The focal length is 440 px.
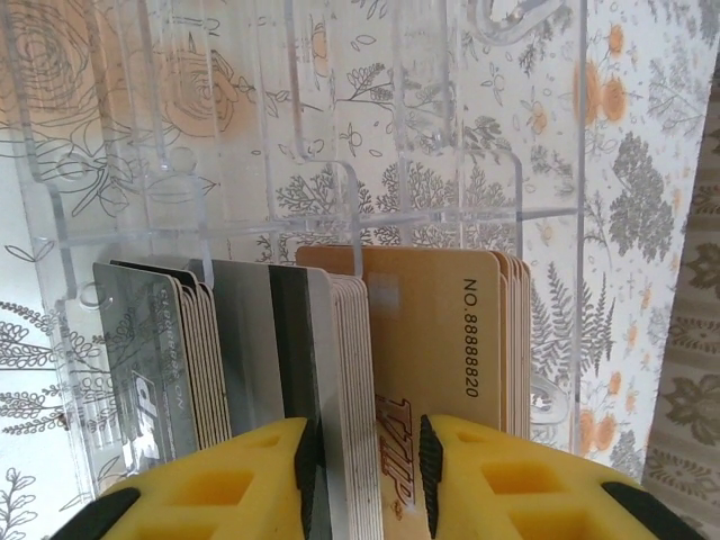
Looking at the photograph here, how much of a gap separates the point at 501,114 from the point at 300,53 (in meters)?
0.119

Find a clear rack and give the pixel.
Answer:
[338, 113]

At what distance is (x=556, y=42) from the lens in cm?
25.4

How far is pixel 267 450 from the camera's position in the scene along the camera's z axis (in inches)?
2.96

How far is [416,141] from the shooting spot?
19.7 cm

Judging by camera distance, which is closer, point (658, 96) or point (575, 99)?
point (575, 99)

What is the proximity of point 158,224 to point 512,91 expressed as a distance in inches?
7.56

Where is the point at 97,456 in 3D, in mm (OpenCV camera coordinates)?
(-81, 57, 133)

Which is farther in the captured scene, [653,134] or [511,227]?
[653,134]

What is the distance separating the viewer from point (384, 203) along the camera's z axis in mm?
189

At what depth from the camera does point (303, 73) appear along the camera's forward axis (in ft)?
0.528

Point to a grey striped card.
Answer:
(259, 338)

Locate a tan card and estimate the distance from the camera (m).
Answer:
(450, 326), 0.088 m

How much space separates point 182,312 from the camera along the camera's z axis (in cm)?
8.3

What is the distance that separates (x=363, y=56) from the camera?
176 millimetres

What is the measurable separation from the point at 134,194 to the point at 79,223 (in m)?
0.017

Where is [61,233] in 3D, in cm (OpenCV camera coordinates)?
(-8.5, -1.0, 12.2)

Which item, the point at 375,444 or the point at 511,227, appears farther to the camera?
the point at 511,227

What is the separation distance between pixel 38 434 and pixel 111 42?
114mm

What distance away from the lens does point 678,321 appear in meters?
0.450
